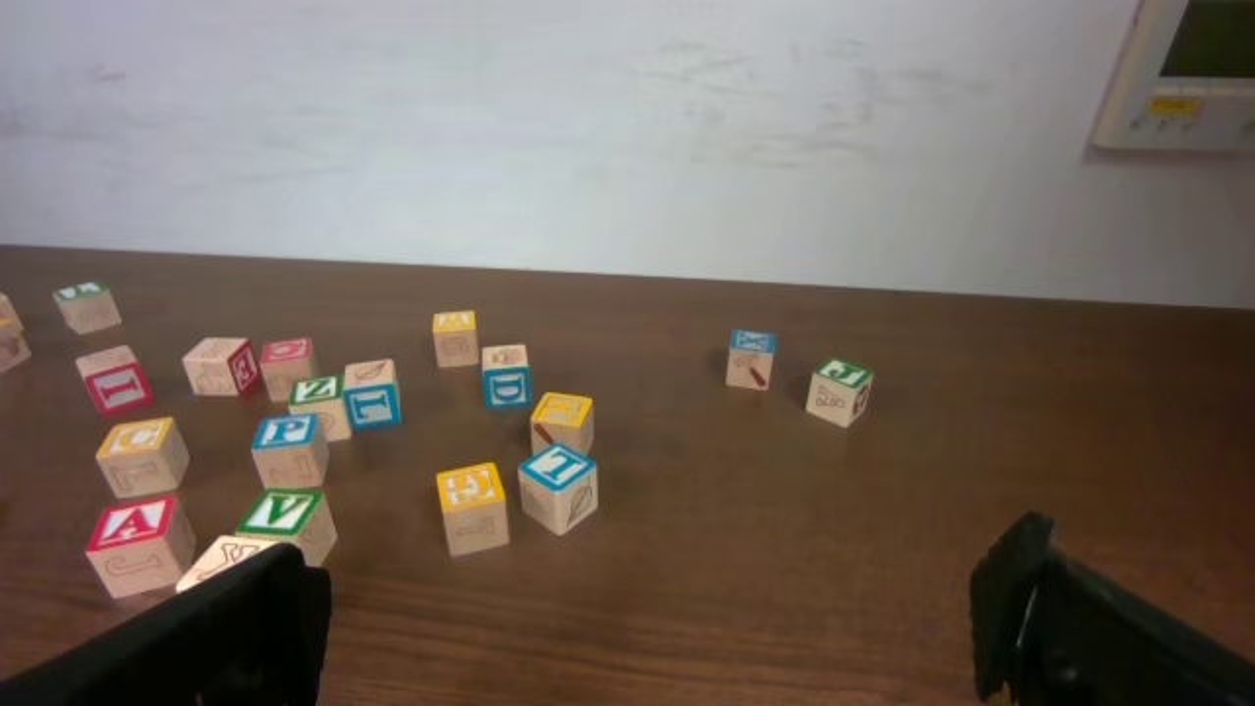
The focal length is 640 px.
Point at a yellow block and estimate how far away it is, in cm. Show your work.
Location: (467, 487)
Endpoints: (440, 494), (498, 481)
Apparent span = √((498 − 440)² + (494 − 481)²) = 59 px
Physical span ≈ 2.8 cm
Distance from the camera = focal length × physical span / apparent span = 640 × 2.8 / 59 = 30.4 cm
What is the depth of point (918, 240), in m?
0.596
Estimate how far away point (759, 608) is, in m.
0.296
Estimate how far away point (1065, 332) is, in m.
0.547
